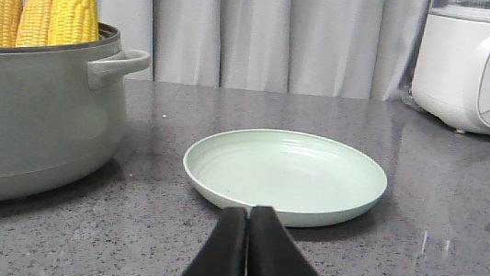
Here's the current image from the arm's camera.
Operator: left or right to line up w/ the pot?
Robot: Left, as far as I can tell.
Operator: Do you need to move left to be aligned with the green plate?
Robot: Nope
